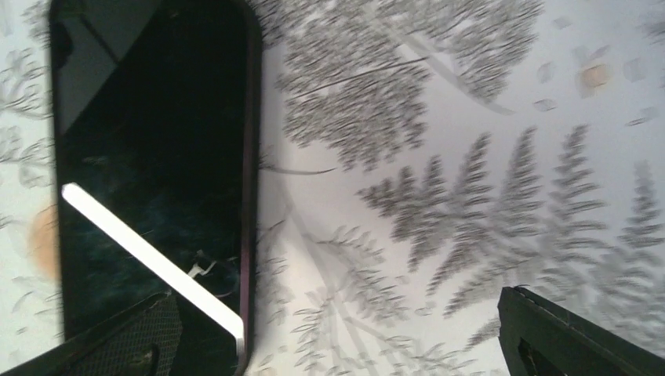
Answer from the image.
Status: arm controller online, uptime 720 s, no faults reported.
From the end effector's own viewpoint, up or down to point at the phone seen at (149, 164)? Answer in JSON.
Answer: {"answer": "up"}
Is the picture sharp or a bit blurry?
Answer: A bit blurry
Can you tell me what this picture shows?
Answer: A dark phone-like object with a reflected strip of light lies on a pale surface printed with grey ferns and leaves, with two black gripper fingertips at the bottom edge.
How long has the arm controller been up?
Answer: 720 seconds
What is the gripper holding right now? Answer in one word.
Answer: Nothing
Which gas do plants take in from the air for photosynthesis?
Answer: Carbon dioxide
